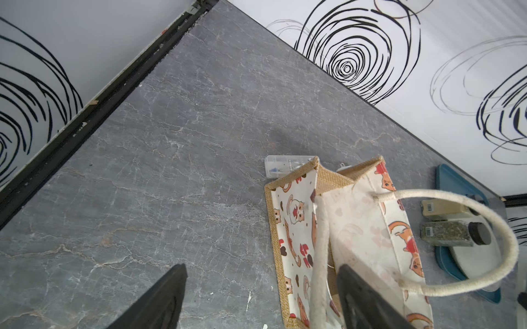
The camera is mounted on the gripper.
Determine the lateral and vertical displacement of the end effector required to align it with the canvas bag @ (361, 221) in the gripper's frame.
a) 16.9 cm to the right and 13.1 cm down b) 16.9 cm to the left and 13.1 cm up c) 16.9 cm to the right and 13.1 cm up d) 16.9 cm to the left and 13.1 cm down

a

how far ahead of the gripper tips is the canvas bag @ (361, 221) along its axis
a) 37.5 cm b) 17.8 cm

b

